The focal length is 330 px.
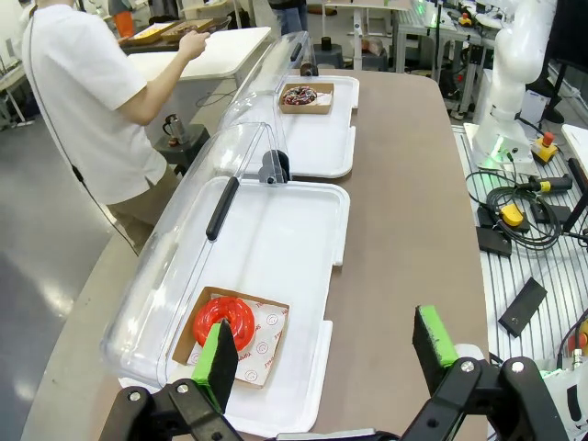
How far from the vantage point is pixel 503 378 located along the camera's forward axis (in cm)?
8.0

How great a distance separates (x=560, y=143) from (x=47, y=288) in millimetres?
3782

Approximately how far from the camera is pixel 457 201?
0.62m

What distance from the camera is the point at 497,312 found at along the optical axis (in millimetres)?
604

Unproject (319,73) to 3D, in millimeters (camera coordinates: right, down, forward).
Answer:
(86, -500, 1019)

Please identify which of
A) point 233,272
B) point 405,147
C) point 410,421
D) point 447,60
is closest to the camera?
point 410,421

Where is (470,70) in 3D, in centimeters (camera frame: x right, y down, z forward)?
(129.4, -112.7, 200.6)

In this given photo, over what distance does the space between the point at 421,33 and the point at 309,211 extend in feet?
6.84

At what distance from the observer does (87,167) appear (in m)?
0.72

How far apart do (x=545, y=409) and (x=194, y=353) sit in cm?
46.7

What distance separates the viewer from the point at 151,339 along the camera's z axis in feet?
1.07

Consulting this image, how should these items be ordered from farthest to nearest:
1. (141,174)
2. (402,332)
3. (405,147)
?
(141,174) → (405,147) → (402,332)

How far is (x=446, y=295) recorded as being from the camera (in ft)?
1.63

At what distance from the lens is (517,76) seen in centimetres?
68.0

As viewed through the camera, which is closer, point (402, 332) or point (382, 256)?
point (402, 332)

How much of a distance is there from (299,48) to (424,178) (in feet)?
1.32

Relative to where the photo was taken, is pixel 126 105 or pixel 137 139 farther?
pixel 137 139

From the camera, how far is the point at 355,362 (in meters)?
0.45

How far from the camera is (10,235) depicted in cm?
191.1

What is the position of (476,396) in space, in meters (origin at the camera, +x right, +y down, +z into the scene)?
(0.057, 0.054, 0.083)

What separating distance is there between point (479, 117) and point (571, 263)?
1.78 m

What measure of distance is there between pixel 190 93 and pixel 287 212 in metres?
2.77
